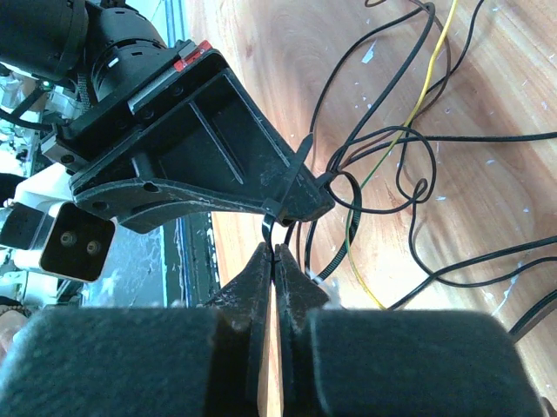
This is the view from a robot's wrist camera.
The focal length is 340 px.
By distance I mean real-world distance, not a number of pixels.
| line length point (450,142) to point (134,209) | 18 centimetres |
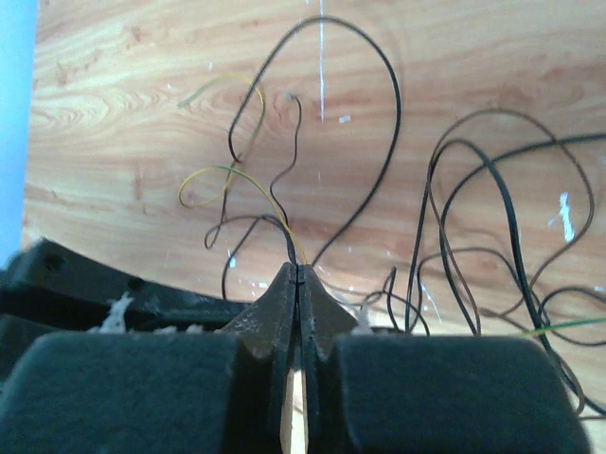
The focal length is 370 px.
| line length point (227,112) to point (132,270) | 22 centimetres |
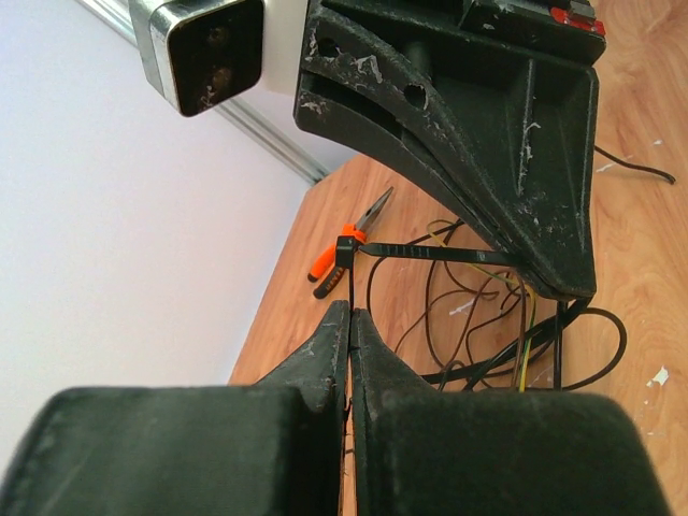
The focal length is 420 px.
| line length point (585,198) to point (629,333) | 13 centimetres |
